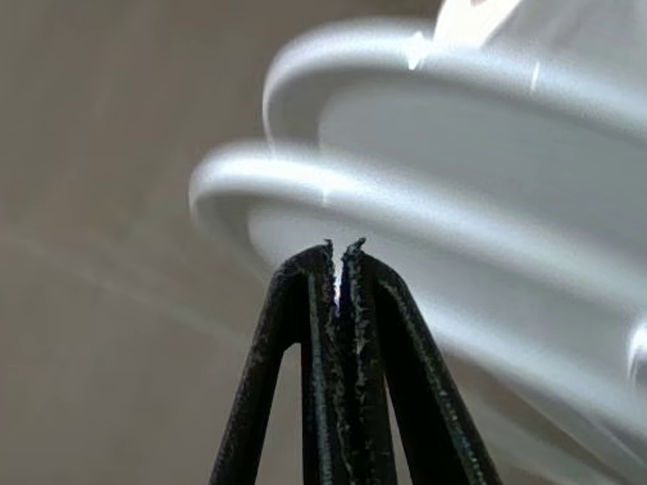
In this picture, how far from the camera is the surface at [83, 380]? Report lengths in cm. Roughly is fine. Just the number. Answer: 72
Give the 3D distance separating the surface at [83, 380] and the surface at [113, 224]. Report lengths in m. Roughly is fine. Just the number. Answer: 0.14
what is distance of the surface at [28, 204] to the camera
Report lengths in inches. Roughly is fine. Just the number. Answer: 28
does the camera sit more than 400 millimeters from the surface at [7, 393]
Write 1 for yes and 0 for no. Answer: 1
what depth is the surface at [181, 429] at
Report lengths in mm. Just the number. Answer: 749
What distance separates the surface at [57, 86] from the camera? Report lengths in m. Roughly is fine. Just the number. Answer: 0.72
